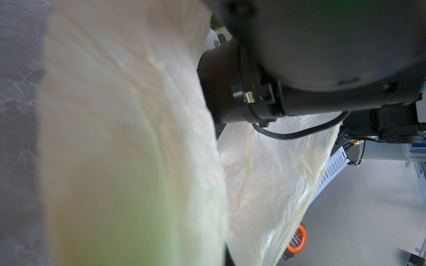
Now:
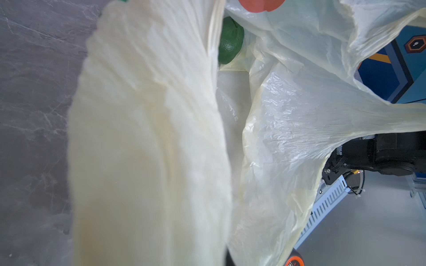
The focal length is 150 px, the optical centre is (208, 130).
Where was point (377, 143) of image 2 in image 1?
[379, 112]
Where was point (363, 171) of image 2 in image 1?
[363, 142]
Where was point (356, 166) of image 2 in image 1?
[358, 137]
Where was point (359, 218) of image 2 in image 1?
[357, 188]
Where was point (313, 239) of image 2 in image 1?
[313, 209]
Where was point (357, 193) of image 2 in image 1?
[356, 163]
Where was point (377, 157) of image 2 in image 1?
[380, 124]
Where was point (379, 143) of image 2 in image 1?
[382, 112]
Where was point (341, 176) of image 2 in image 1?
[341, 147]
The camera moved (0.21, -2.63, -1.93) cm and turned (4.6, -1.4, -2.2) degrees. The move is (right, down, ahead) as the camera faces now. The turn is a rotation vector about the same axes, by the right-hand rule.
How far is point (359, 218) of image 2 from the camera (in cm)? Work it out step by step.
Same point in image 1: (357, 188)
Lens distortion: small, but non-square pixels can throw off triangulation
Depth by eye ≈ 39.4 cm
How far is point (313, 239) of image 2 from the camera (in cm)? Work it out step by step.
Same point in image 1: (313, 209)
Lens distortion: small, but non-square pixels can throw off triangulation
Depth by eye ≈ 33.1 cm
